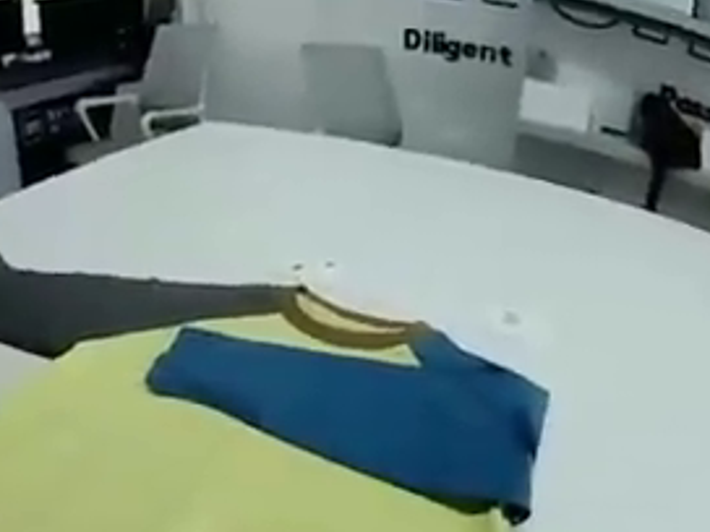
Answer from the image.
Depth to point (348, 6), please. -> roughly 250.3 cm
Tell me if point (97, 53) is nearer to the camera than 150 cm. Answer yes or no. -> no
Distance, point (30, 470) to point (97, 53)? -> roughly 293.5 cm
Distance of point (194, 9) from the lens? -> roughly 235.0 cm
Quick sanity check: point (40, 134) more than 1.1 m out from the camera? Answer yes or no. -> yes
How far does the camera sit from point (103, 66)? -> roughly 224.3 cm
